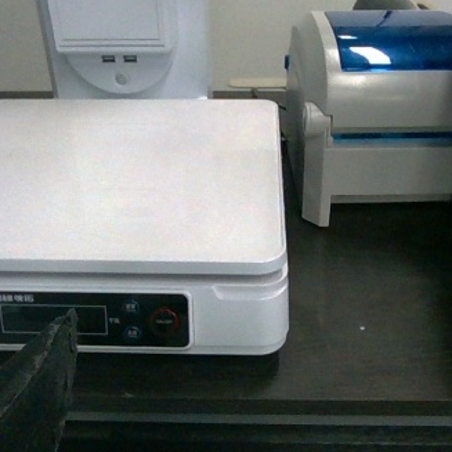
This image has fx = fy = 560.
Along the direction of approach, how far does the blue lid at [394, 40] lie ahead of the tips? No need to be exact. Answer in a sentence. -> Measured along the approach axis, the fingertips are short of the blue lid at [394, 40] by 16 in.
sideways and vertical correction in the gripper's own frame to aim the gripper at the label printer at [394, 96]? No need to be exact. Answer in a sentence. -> Aligning the claw with the label printer at [394, 96] in the tool frame takes 4 in right and 3 in down.
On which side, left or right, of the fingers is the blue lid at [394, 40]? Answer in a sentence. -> Compared with the jaws, the blue lid at [394, 40] is off to the right.
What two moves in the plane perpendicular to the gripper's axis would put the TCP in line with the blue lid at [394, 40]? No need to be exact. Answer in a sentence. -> Aligning the claw with the blue lid at [394, 40] in gripper coordinates takes 4 in right and 2 in down.
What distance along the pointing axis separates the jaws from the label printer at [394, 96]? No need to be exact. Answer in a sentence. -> The fingertips would draw even with the label printer at [394, 96] after a forward move of 15 in.
